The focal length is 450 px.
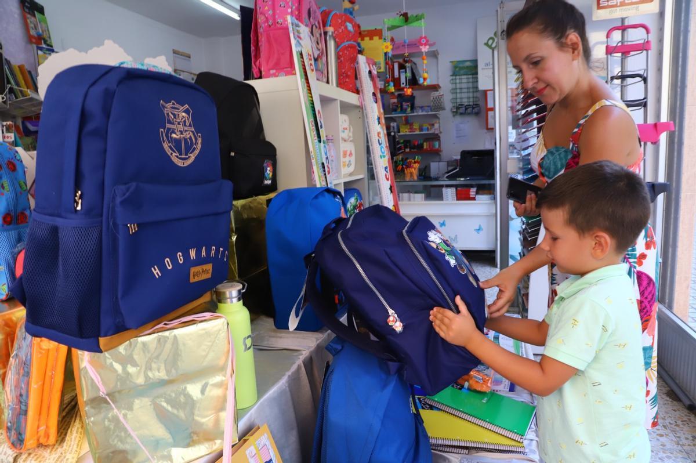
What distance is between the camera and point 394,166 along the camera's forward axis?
17.3ft

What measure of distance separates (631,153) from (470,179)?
3.54m

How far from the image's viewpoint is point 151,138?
785 mm

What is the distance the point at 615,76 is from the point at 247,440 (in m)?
2.76

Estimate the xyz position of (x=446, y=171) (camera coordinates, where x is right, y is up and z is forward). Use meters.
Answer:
(1.23, 0.75, 5.54)

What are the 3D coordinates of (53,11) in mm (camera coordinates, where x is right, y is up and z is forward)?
(-3504, 2615, 5289)

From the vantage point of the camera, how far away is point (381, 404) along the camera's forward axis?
1.01 metres

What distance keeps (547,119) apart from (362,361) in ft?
3.30

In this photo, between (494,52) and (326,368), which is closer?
(326,368)

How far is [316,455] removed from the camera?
1088mm

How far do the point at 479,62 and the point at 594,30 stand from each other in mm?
1708

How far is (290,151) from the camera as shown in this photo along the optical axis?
6.68 feet

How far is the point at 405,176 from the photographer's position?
5.08 m

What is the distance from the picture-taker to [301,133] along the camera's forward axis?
2.00 m

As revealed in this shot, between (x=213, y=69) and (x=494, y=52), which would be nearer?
(x=494, y=52)

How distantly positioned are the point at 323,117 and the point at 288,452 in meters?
1.89

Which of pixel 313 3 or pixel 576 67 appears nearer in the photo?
pixel 576 67

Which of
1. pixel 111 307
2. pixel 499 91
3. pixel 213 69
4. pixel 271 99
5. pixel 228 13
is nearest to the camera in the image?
pixel 111 307

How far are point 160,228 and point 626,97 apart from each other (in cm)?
284

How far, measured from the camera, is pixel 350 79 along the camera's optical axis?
9.28 feet

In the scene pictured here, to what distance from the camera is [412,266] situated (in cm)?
101

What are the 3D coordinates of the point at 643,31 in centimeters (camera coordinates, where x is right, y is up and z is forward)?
(170, 115, 257)

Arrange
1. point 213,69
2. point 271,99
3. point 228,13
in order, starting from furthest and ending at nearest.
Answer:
point 213,69 → point 228,13 → point 271,99
